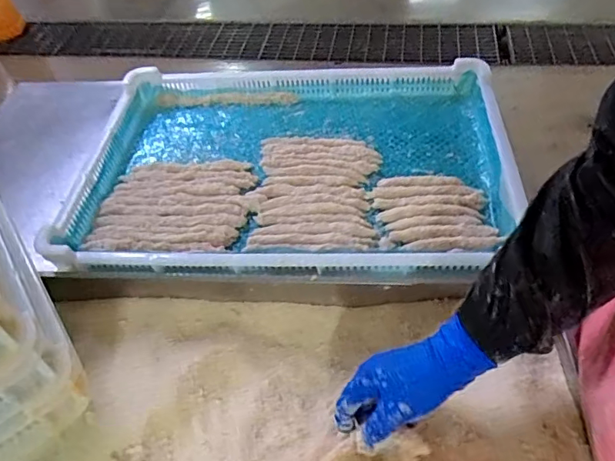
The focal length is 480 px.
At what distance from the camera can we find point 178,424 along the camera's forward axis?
1.724 feet

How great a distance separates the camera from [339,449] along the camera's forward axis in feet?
1.503

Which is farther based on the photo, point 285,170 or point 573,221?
point 285,170

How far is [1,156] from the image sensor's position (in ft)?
2.900

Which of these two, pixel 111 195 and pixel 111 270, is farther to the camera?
pixel 111 195

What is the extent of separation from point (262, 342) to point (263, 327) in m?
0.018

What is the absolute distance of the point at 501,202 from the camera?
60.1cm

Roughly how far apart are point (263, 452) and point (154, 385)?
14.5cm

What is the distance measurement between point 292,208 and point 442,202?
0.643ft

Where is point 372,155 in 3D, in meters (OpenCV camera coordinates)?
(0.095, -0.109, 0.692)

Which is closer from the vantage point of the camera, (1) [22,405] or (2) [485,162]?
(1) [22,405]

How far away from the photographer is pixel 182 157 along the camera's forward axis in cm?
74.3

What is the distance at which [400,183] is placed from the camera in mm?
645

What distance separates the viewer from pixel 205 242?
2.006 ft

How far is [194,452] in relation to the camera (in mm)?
505

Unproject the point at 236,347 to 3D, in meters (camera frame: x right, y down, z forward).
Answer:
(-0.083, 0.137, 0.566)

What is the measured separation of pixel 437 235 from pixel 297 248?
0.172 metres

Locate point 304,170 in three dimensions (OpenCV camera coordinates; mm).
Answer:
(-4, -85, 676)

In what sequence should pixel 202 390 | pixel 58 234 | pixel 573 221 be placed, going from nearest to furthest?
pixel 573 221 < pixel 202 390 < pixel 58 234

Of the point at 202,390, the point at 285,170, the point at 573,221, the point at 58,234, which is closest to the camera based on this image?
the point at 573,221

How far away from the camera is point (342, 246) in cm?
58.2

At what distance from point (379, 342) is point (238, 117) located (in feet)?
1.440

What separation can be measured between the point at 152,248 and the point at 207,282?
3.76 inches
